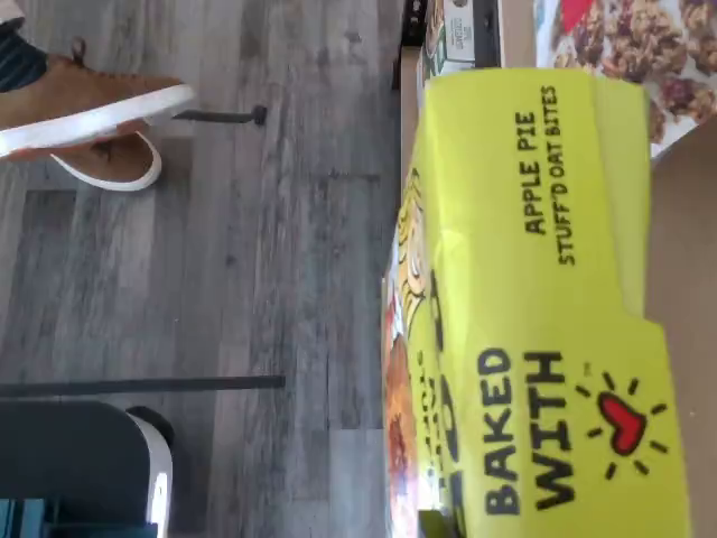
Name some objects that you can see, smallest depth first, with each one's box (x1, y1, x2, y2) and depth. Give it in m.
1. granola box: [534, 0, 717, 157], 0.256 m
2. granola box: [423, 0, 475, 76], 0.883 m
3. brown shoe: [0, 40, 195, 159], 0.979 m
4. brown shoe: [52, 133, 162, 192], 1.091 m

